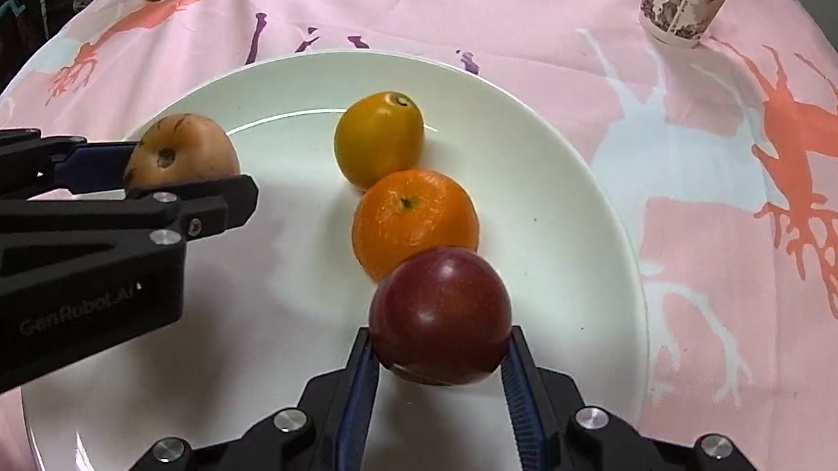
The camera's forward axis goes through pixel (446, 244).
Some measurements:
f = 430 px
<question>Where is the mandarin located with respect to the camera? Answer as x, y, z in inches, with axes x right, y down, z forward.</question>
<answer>(-0.4, -0.2, 5.4)</answer>
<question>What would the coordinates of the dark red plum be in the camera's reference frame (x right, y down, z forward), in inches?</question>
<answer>(0.0, 0.8, 3.9)</answer>
